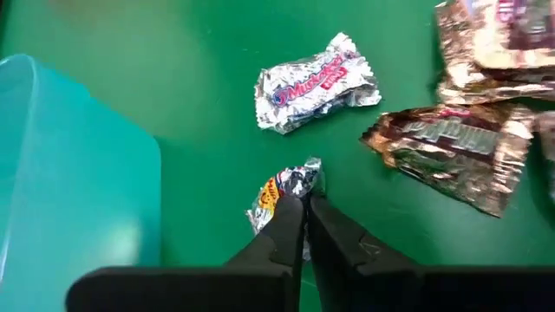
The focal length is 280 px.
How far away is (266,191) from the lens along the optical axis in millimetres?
118

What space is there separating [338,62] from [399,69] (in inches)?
0.99

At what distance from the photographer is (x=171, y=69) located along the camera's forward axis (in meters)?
0.169

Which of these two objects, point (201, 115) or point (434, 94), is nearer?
point (434, 94)

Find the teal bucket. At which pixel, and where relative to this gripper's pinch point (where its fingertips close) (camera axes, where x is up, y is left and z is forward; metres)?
(70, 173), offset (0.013, 0.088, -0.007)

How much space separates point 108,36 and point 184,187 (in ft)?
0.469

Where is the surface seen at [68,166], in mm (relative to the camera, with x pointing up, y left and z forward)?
(-3, 78, 102)

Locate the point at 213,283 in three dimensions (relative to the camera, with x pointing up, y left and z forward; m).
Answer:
(-0.016, 0.008, 0.035)

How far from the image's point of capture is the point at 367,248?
6.6 cm

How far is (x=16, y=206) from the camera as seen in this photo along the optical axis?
0.278ft

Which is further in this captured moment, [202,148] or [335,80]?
[202,148]

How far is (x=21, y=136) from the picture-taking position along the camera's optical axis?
0.145m

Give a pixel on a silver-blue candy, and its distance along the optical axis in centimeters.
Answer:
(314, 82), 12.2 centimeters

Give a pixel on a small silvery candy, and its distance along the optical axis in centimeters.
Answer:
(296,180), 11.3 centimeters

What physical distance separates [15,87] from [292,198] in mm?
120

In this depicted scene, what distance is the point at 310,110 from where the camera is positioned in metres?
0.119

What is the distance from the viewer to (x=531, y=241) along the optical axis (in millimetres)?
86

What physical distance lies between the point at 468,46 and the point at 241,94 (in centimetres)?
9.8

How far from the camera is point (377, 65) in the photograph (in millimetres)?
121

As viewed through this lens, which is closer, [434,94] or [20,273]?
[20,273]
